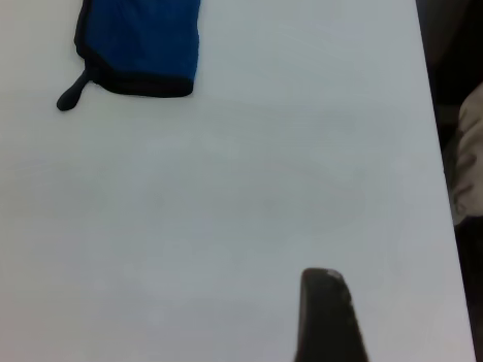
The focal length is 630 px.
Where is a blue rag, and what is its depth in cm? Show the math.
Location: (135, 33)
Edges: (75, 43), (197, 52)
Size in the image = √((197 − 75)² + (52 − 43)²) = 122 px
Real size ≈ 10.9 cm
Distance from the camera = focal length × real size ÷ size in the image = 630 × 10.9 ÷ 122 = 56.3 cm
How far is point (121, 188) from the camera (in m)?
0.500
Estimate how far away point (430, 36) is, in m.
0.895
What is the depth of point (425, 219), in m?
0.496
